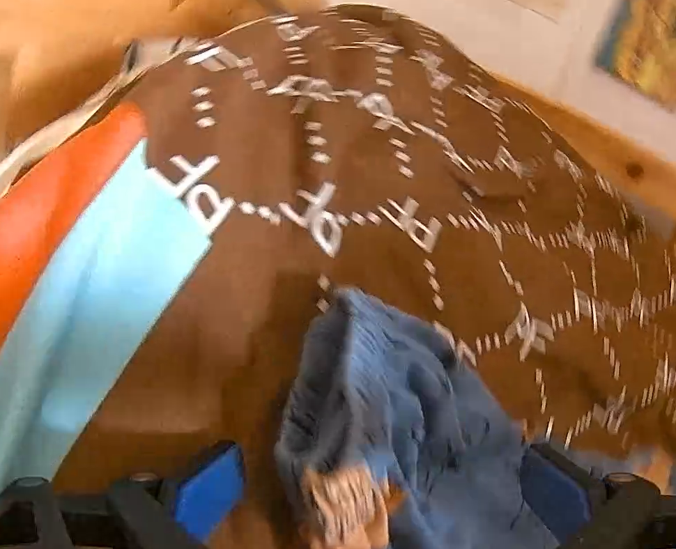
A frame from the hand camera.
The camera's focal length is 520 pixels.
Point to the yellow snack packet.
Not in view
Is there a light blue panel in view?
Yes
